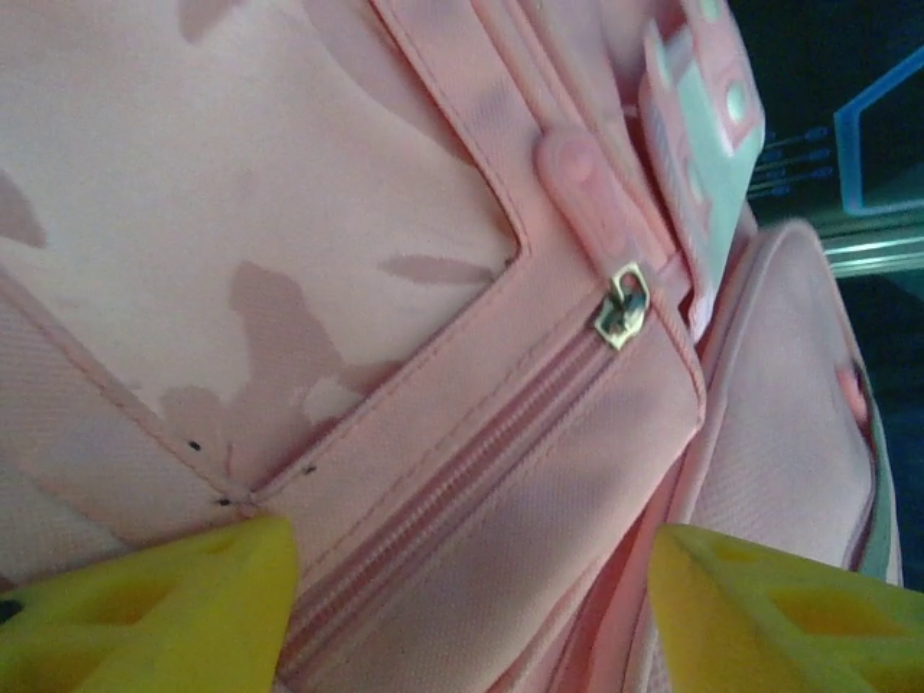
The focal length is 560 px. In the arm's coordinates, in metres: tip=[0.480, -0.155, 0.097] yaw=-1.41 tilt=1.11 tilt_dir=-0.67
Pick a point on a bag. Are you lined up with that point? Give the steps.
Bag: at (469, 396)
Where the gripper would land, going straight down: (432, 547)
Gap right in the image ≈ 0.007 m
Gap up in the image ≈ 0.027 m
Image right, in the arm's axes = (cos(yaw), sin(yaw)) = (cos(-1.41), sin(-1.41)) = (0.160, -0.987)
Image up, in the arm's axes = (-sin(yaw), cos(yaw)) = (0.987, 0.160)
Move = gap right · image right + gap up · image up = 0.007 · (0.160, -0.987) + 0.027 · (0.987, 0.160) = (0.028, -0.003) m
Target = tip + move = (0.480, -0.155) + (0.028, -0.003) = (0.508, -0.158) m
Distance to move = √(0.028² + (-0.003)²) = 0.028 m
Lined up (within 0.02 m)? 0.028 ≥ 0.02, so no
